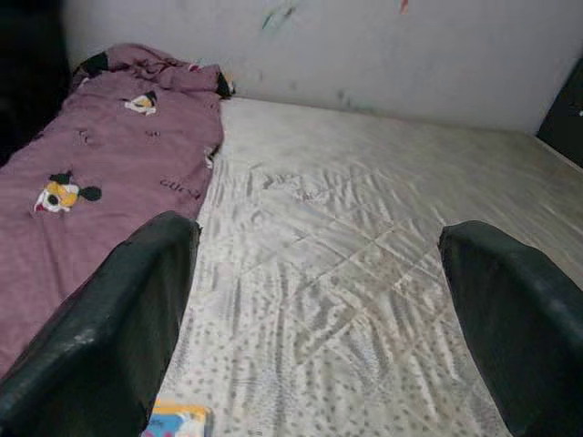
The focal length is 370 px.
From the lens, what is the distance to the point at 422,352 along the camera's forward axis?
0.557m

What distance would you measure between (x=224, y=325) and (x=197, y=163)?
1.467 feet

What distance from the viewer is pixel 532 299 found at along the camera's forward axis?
0.218ft

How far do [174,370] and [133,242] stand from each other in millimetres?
462

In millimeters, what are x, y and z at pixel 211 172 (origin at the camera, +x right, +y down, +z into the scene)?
(-191, -99, 881)

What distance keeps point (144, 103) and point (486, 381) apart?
1.121 metres

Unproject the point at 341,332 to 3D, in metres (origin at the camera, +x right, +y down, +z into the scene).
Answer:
(0.075, 0.181, 0.564)

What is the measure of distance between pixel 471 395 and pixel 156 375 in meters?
0.560

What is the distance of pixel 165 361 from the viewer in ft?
0.267

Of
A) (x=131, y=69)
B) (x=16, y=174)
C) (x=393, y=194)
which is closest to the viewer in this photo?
(x=16, y=174)

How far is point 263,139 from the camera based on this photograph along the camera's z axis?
1079 mm

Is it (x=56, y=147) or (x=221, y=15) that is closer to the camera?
(x=56, y=147)

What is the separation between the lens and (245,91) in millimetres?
1348

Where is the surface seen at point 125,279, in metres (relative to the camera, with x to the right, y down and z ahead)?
(-0.029, 0.011, 0.065)

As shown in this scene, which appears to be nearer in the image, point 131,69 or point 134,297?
point 134,297

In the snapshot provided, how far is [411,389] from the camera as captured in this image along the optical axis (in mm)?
505

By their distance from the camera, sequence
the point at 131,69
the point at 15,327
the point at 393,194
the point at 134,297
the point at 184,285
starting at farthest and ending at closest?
the point at 131,69
the point at 393,194
the point at 15,327
the point at 184,285
the point at 134,297

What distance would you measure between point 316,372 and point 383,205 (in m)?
0.484

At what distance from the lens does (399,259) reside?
0.731 metres

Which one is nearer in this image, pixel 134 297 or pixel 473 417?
pixel 134 297

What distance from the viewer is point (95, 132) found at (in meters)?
0.899

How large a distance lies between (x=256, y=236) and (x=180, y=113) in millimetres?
523

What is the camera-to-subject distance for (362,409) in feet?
1.550
